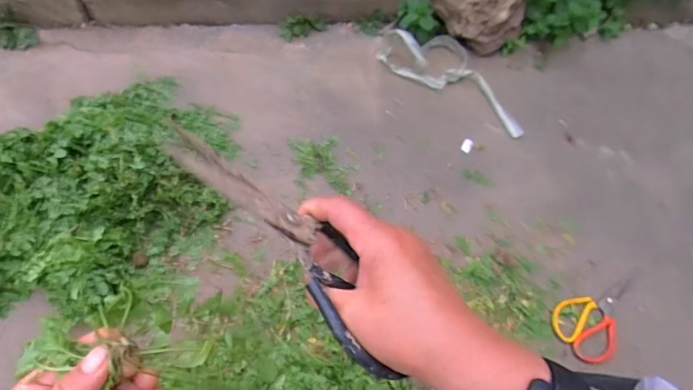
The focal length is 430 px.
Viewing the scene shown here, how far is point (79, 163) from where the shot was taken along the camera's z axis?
0.706 m

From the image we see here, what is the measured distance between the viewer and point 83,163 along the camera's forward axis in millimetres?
708

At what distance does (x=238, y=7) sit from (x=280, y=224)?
0.924 meters

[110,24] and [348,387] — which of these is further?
[110,24]

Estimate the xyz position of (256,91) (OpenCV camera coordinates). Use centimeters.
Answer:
(-20.0, -23.0, 94.4)

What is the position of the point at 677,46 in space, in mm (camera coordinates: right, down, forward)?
(812, -364, 1046)

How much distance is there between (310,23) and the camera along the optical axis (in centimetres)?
101.7

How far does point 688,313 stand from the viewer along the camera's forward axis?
0.729 m

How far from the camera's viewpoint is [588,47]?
105.6cm

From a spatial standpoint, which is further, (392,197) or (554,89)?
(554,89)

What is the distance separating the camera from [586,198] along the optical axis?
2.777ft

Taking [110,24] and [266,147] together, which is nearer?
[266,147]

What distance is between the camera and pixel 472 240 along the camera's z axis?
31.73 inches

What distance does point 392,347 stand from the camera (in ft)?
0.742

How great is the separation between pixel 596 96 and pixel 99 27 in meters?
1.200

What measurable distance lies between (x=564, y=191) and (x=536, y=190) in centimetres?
5.4

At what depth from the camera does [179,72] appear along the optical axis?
0.982 m

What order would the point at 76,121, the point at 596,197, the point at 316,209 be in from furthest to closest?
the point at 596,197
the point at 76,121
the point at 316,209

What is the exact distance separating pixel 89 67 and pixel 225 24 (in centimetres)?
34.1

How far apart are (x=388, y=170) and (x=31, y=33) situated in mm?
862

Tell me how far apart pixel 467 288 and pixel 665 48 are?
0.829 meters

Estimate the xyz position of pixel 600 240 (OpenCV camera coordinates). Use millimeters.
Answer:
(485, 87, 814)

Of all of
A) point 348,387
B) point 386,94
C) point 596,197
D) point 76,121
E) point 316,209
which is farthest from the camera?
point 386,94
